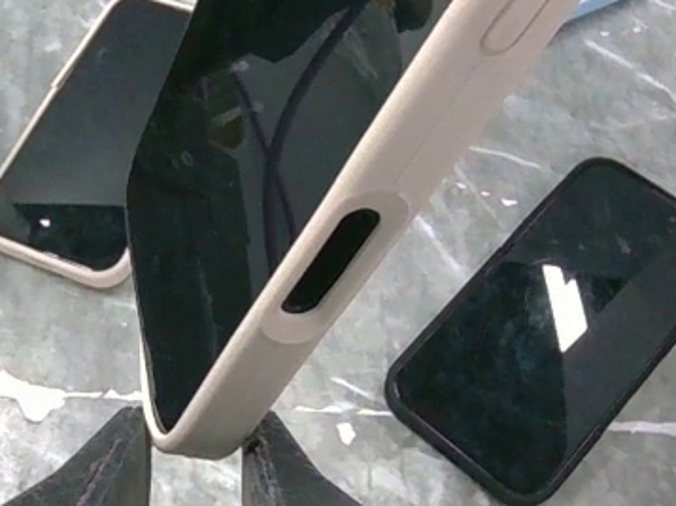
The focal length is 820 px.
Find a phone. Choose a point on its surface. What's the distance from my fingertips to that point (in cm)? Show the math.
Where the fingertips would meet: pixel (196, 430), depth ≈ 14.9 cm
Phone: pixel (516, 378), depth ≈ 31.6 cm
Forward = object depth - fingertip depth = 31.6 - 14.9 = 16.7 cm
Right of the fingertips ≈ 11.7 cm
Down from the fingertips ≈ 0.1 cm
Straight-line distance = √(forward² + right² + down²) = √(16.7² + 11.7² + 0.1²) = 20.4 cm
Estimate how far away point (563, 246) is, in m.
0.337
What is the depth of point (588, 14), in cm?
39.9
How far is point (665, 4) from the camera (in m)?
0.399
